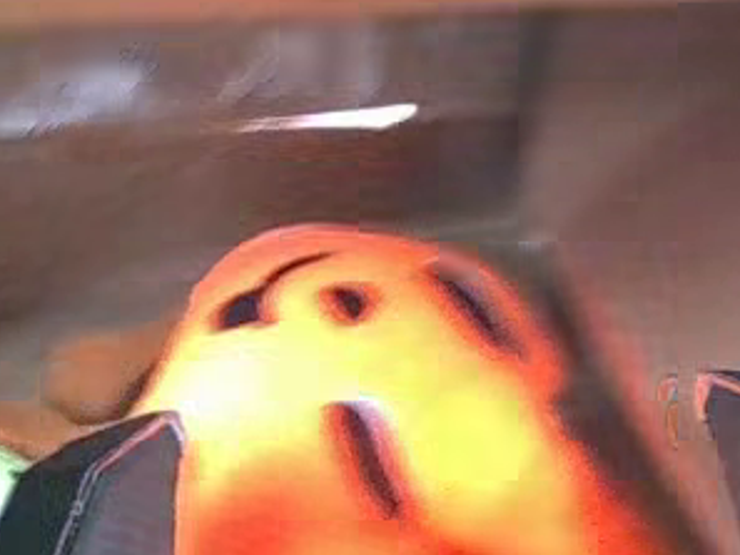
the surface at (738,429) behind the surface at (11,548) (depth) (centimetres) = 2.8
the surface at (163,434) rearward offset from the surface at (6,543) (centimetres) = 2.9
distance from the surface at (11,548) to the surface at (163,434) (centimetres) = 3.0
